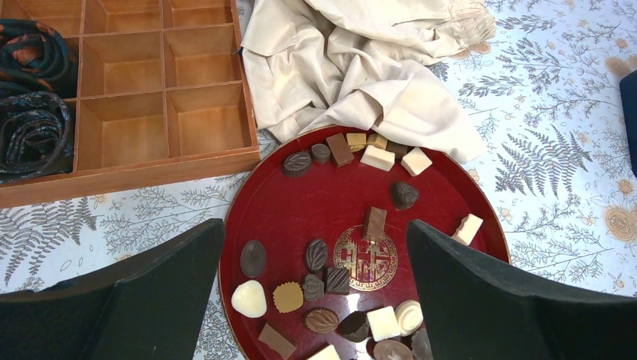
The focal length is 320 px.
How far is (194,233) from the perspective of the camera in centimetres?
11.9

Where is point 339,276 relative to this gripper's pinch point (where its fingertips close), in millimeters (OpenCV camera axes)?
(22, 74, 173)

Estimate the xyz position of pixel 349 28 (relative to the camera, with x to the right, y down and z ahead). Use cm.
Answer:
(3.4, -18.3, 37.8)

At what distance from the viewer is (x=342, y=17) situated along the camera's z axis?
1.219ft

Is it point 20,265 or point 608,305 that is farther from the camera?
point 20,265

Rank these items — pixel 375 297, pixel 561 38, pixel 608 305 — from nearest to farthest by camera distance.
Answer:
pixel 608 305, pixel 375 297, pixel 561 38

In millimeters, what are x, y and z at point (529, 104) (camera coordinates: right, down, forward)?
(293, -111, 449)

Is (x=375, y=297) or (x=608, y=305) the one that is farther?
(x=375, y=297)

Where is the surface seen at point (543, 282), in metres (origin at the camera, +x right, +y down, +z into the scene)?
(0.055, 0.024, 0.078)

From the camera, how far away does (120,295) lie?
0.237 ft

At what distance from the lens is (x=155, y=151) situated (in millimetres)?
361

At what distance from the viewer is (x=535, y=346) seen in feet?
0.203

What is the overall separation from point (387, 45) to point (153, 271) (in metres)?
0.403

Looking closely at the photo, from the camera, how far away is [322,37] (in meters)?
0.391

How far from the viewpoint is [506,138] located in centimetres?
42.5

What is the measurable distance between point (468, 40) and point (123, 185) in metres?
0.471

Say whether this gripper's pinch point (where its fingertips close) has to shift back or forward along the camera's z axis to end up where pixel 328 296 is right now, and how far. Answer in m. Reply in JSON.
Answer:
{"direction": "forward", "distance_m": 0.173}

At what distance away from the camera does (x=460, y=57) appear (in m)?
0.466

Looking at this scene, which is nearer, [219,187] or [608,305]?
[608,305]

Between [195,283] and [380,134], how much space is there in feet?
0.947

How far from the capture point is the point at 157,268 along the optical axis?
0.088 meters

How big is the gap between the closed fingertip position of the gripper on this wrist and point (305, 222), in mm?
202

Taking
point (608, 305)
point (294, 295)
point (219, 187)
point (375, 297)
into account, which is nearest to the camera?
point (608, 305)

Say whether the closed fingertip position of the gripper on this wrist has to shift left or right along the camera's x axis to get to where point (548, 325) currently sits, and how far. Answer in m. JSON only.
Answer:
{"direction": "right", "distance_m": 0.044}

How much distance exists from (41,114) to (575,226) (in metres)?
0.604

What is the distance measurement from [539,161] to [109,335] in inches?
19.13

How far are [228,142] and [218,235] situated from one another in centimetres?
24.9
